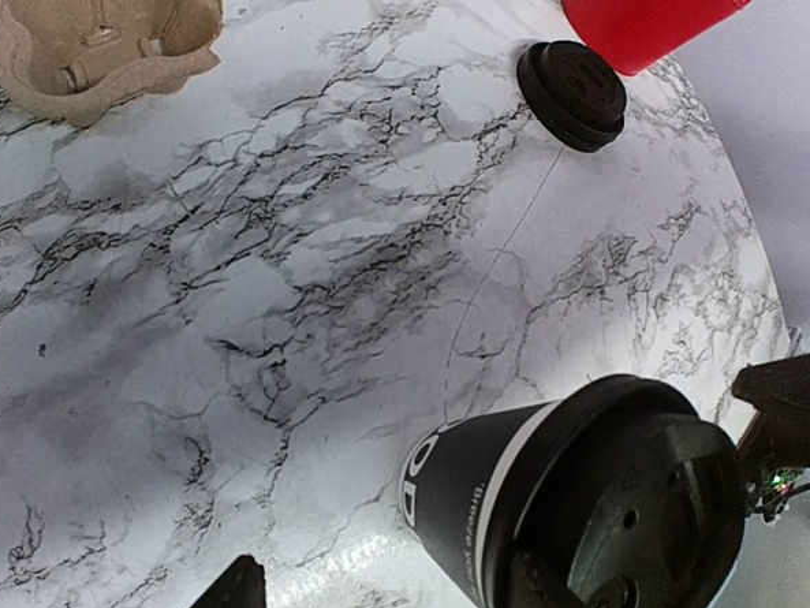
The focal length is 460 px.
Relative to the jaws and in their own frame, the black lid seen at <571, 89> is 124 millimetres right, 128 millimetres up and 239 millimetres forward.
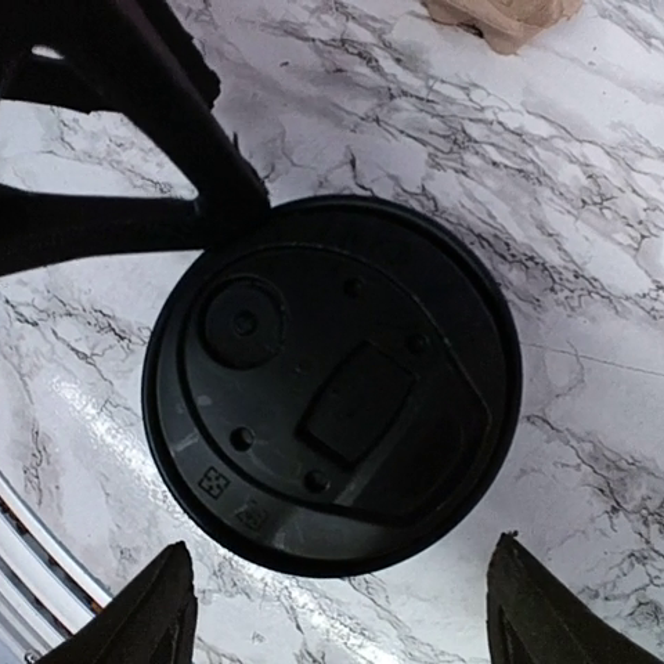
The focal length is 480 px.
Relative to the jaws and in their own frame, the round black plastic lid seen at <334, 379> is 1 millimetre left, 38 millimetres up and 18 millimetres forward.
